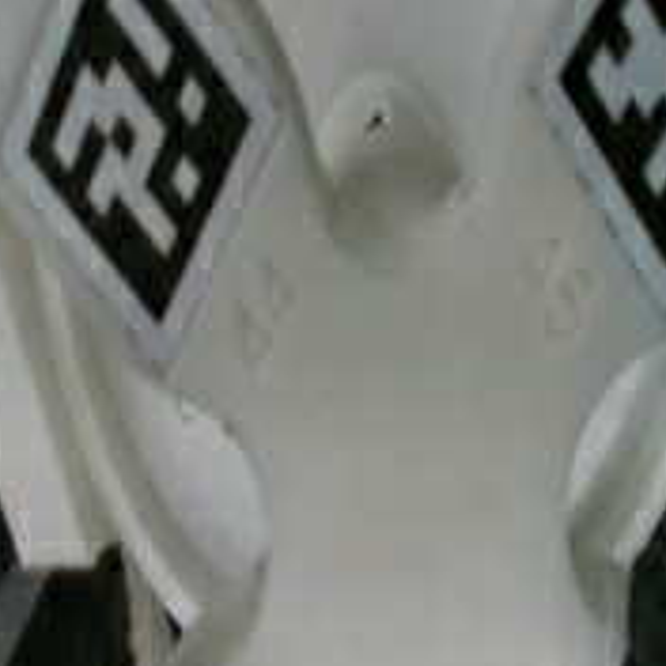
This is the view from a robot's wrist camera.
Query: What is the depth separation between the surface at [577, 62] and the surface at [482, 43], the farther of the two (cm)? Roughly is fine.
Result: 10 centimetres
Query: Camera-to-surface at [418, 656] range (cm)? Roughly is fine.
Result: 9 centimetres
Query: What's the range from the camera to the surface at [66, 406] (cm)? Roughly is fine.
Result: 19 centimetres
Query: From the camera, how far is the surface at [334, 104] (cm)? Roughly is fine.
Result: 18 centimetres
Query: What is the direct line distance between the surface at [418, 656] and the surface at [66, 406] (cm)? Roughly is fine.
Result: 14 centimetres
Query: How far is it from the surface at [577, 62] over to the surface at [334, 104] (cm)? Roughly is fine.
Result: 11 centimetres
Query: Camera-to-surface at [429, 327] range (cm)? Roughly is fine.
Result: 8 centimetres
